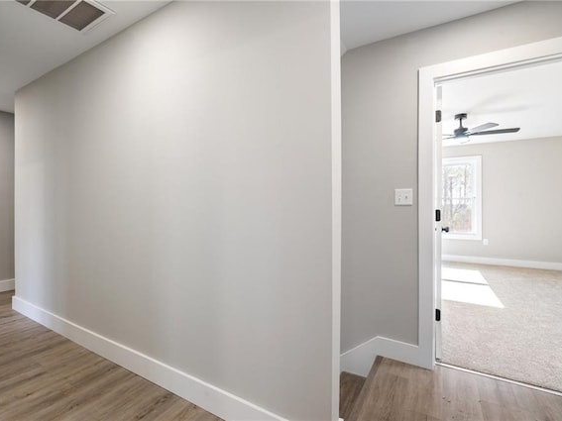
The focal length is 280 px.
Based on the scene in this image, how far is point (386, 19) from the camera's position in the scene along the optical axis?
6.37ft

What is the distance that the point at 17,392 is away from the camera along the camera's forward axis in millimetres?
1828

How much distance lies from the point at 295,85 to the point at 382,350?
203 centimetres

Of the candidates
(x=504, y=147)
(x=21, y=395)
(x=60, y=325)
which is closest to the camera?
(x=21, y=395)

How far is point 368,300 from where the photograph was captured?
2251 millimetres

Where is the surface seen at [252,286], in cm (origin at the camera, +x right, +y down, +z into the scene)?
(-16, 42, 154)

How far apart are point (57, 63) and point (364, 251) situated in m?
3.32

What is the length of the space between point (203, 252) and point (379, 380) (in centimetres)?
147

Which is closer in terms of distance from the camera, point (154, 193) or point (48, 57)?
point (154, 193)

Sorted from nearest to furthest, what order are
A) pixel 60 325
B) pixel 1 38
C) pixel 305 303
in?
pixel 305 303
pixel 1 38
pixel 60 325

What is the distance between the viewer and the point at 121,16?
1.96 metres

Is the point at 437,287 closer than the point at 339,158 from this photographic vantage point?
No

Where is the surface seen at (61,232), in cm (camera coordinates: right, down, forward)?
(-211, 21, 263)

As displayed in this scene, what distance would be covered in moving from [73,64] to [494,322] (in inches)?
194

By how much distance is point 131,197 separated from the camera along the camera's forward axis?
2061mm

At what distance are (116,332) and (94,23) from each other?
2367 mm

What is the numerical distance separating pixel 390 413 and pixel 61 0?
10.7 feet

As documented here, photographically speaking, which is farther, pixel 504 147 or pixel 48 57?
pixel 504 147

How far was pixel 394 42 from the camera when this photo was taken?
2.15 metres

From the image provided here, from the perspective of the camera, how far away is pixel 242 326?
157 centimetres

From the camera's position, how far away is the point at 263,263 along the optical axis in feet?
4.92

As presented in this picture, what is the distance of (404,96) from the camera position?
212 centimetres

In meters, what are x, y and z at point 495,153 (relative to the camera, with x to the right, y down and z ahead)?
(4.35, -1.17, 5.75)
